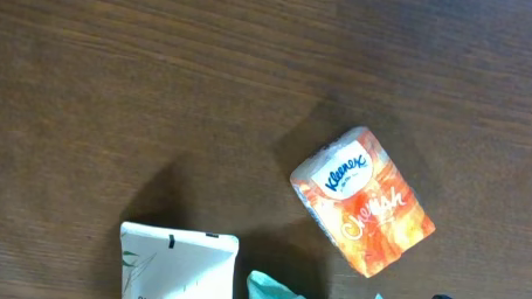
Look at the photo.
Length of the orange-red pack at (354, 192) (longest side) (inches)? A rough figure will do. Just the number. 3
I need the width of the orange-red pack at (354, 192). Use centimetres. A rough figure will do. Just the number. 5
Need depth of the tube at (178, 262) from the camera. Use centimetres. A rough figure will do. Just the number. 20
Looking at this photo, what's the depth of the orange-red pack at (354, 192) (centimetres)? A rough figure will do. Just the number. 22
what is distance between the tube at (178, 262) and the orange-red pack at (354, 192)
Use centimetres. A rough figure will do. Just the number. 11
